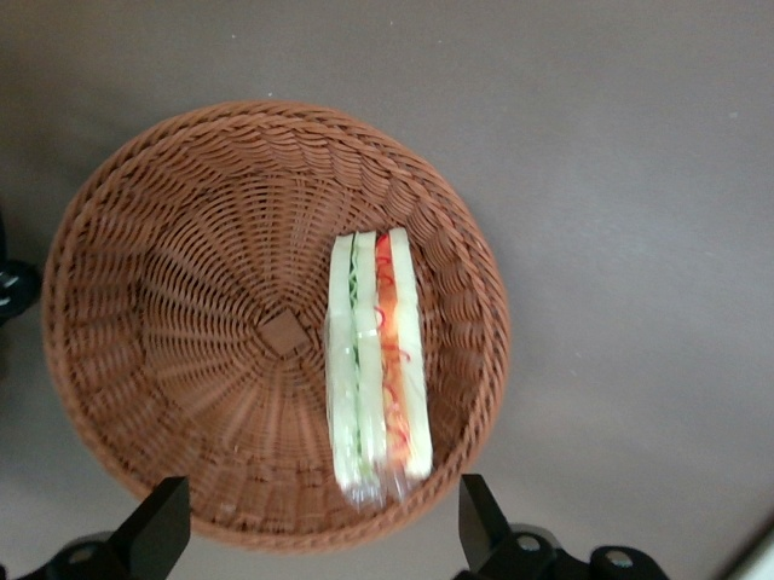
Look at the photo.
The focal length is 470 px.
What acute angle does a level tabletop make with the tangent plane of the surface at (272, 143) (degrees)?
46

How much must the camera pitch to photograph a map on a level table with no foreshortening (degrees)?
11

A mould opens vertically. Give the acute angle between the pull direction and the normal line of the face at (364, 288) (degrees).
44

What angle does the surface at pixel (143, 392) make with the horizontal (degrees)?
36

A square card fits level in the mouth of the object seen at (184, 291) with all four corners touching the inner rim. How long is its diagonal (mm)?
273

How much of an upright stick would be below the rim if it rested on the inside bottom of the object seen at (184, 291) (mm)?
41

